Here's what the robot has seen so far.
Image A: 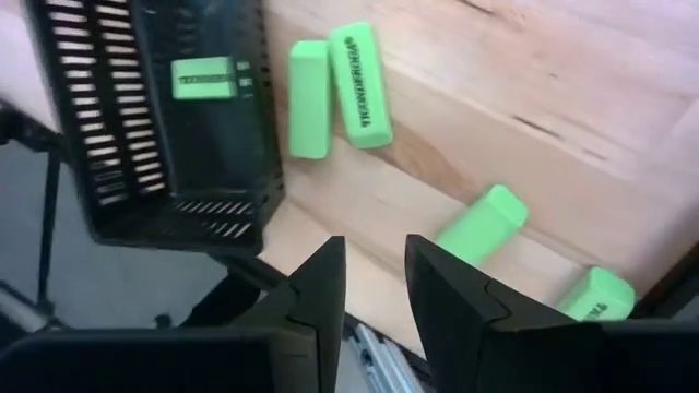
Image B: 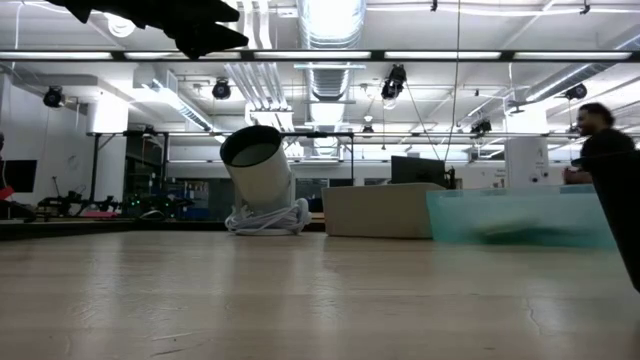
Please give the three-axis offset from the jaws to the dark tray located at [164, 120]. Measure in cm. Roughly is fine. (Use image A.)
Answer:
13 centimeters left, then 2 centimeters up, then 13 centimeters forward
